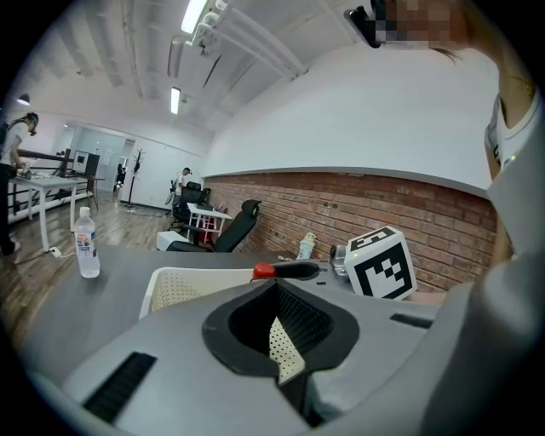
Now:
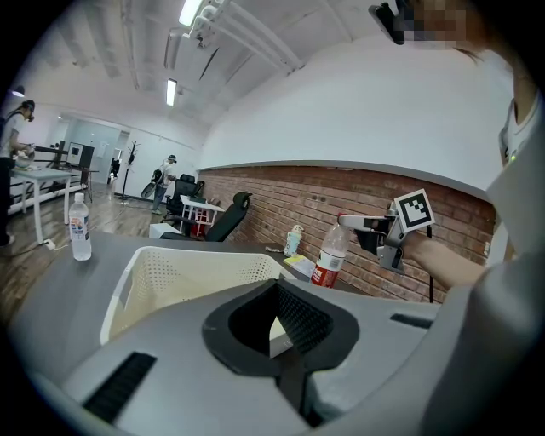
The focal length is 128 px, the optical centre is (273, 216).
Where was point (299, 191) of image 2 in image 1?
[309, 197]
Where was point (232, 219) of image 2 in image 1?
[242, 227]
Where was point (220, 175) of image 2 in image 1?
[226, 182]
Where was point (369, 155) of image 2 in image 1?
[381, 161]
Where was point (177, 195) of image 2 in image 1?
[184, 203]
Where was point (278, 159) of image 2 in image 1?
[287, 166]
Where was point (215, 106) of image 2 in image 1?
[219, 113]
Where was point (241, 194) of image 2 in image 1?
[250, 202]
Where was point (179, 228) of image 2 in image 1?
[186, 236]
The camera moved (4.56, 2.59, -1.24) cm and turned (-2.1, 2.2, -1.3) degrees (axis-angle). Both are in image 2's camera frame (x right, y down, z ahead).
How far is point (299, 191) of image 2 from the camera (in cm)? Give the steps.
Same point in image 1: (309, 197)
Lens distortion: small
Corrected for the turn = (309, 197) rotated by (2.1, -2.2, 1.3) degrees = (304, 193)
Parallax in x = 304 - 299 = 5 px, too small to triangulate
Depth: about 101.2 cm
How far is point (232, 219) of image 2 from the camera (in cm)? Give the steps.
Same point in image 1: (242, 227)
Lens distortion: small
Corrected for the turn = (242, 227) rotated by (2.1, -2.2, 1.3) degrees = (237, 222)
Parallax in x = 237 - 232 = 5 px, too small to triangulate
Depth: about 111.7 cm
